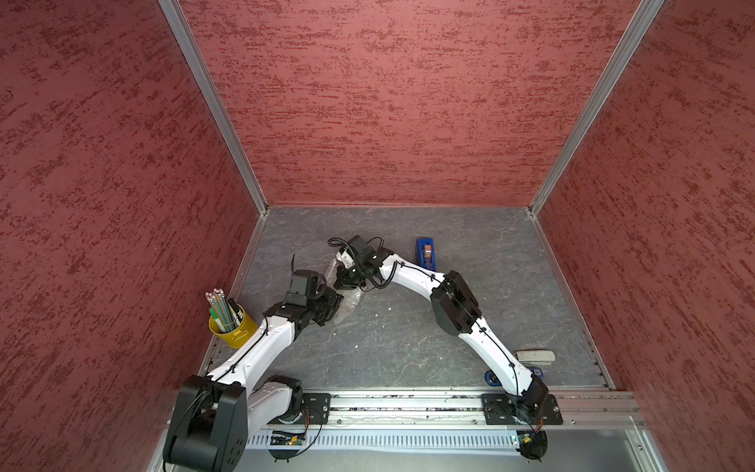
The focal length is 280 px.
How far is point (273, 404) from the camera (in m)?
0.58
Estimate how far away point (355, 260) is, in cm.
82.3
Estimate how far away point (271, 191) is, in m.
1.21
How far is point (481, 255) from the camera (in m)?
1.08
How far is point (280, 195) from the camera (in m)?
1.23
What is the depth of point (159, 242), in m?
0.70
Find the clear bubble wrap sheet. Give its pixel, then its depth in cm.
(350, 297), 93.6 cm
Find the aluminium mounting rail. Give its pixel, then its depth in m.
(348, 409), 0.766 m
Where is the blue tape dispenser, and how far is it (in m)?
(426, 255), 1.004 m
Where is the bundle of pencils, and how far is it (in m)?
(228, 316), 0.804 m
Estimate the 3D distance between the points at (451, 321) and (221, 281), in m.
0.79
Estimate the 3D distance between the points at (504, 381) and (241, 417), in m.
0.55
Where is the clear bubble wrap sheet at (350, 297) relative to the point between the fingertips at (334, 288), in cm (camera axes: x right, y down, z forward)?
5.9, 2.5, -3.2
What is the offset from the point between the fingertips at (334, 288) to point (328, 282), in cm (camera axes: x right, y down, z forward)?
-1.9, -2.2, -0.1
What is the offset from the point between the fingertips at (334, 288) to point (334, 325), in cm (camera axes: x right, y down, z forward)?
1.7, 10.0, -8.4
